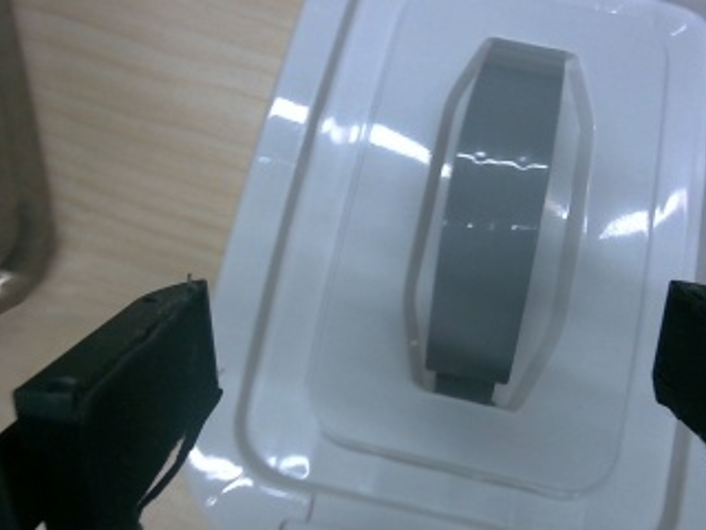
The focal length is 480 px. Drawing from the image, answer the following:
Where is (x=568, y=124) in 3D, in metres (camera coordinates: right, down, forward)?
(0.078, -0.051, 0.167)

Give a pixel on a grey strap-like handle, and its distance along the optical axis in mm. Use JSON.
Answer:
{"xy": [499, 221], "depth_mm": 120}

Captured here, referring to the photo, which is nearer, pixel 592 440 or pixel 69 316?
pixel 592 440

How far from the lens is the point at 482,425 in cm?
14.6

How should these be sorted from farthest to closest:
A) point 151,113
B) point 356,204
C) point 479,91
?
point 151,113 > point 356,204 > point 479,91

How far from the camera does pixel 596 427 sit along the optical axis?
14.4 cm

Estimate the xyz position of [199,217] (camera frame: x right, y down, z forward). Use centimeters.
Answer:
(-5.4, -1.7, 17.5)

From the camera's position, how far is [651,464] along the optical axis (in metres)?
0.14

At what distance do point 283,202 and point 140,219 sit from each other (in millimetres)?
53

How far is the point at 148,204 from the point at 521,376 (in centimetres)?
14.1

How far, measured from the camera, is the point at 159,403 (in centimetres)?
7.4

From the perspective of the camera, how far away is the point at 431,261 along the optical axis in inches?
6.12

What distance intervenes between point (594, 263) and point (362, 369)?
84mm

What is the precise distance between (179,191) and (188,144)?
0.02 meters

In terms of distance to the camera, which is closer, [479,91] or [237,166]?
[479,91]

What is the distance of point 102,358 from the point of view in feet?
0.22

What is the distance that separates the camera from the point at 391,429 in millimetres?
151

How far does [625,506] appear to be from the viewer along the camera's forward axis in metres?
0.14
